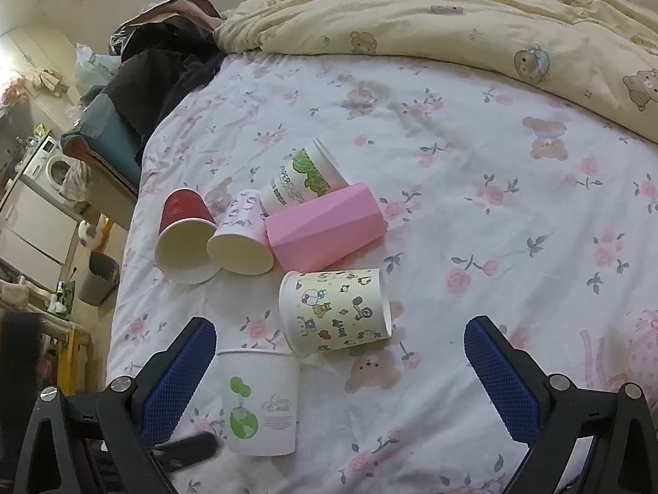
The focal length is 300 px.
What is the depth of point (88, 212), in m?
0.865
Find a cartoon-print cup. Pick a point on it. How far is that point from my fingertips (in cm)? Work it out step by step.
Where the fingertips would meet: at (342, 316), depth ≈ 12.9 cm
Cartoon-print cup: at (328, 311), depth ≈ 20.3 cm
Forward = object depth - fingertip depth = 20.3 - 12.9 = 7.4 cm
Right of the fingertips ≈ -0.9 cm
Down from the fingertips ≈ 1.7 cm
Total distance = √(forward² + right² + down²) = √(7.4² + (-0.9)² + 1.7²) = 7.6 cm
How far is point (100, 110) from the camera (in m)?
0.486
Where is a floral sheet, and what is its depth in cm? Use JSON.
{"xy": [528, 211], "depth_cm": 23.2}
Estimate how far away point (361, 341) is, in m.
0.209
